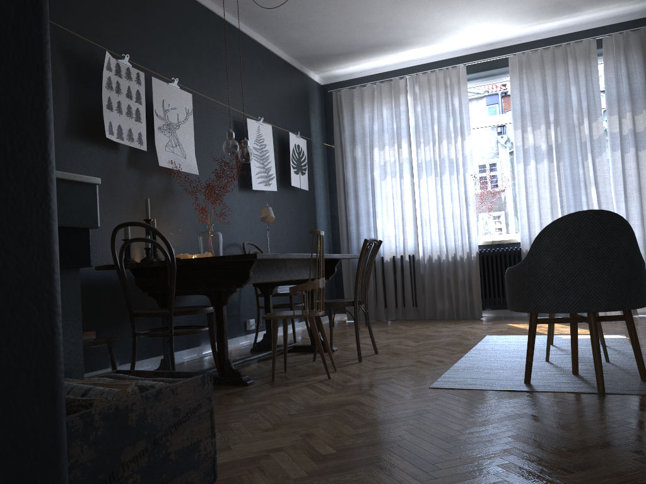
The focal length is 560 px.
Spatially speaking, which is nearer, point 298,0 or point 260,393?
point 260,393

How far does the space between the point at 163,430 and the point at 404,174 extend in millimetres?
5303

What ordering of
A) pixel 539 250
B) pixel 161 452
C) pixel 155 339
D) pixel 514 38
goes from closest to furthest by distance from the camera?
1. pixel 161 452
2. pixel 539 250
3. pixel 155 339
4. pixel 514 38

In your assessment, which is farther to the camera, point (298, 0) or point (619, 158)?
point (619, 158)

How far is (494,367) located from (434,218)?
126 inches

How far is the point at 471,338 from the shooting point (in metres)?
4.49

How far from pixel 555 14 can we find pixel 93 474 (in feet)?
19.1

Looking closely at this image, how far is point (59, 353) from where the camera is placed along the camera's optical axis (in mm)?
1110

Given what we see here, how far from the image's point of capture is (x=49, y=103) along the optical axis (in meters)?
1.13

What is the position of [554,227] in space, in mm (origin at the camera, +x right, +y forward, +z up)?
(1040, 2517, 104)

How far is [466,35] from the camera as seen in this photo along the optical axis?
19.3 feet

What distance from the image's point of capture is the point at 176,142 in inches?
165

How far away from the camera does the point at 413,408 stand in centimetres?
239

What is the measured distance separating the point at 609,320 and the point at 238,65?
394cm

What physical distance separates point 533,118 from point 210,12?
336 centimetres

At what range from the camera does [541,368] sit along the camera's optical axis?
10.1 feet

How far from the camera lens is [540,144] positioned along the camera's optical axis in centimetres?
576

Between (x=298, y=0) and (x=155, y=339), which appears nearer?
(x=155, y=339)

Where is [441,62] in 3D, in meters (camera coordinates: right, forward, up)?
(1.35, 6.40, 2.16)

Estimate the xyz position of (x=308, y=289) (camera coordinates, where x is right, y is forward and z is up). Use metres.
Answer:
(-0.08, 3.15, -0.22)

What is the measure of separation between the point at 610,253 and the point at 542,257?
283 millimetres

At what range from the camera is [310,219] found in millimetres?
6433

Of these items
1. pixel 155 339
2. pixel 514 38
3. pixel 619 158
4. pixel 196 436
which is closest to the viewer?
pixel 196 436
